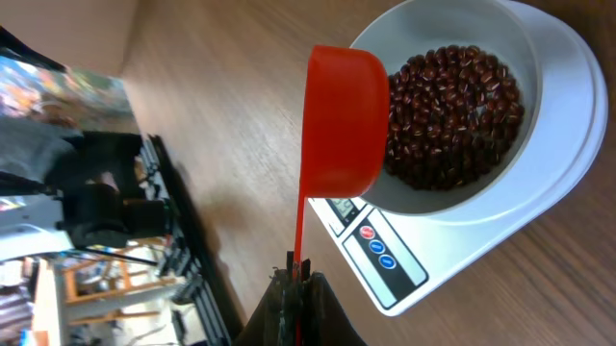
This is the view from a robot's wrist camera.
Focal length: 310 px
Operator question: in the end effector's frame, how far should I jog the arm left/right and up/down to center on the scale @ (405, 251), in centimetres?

It's 8 cm right and 8 cm down.

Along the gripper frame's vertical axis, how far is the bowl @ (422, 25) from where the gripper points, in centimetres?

It's 7 cm up.

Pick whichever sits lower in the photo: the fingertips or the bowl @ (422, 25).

In the photo, the fingertips appear lower than the bowl @ (422, 25).

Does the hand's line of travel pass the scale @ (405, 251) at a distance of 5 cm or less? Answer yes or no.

no

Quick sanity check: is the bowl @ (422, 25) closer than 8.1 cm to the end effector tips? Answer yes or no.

no

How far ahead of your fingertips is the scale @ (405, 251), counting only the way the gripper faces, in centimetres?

The scale @ (405, 251): 12 cm.

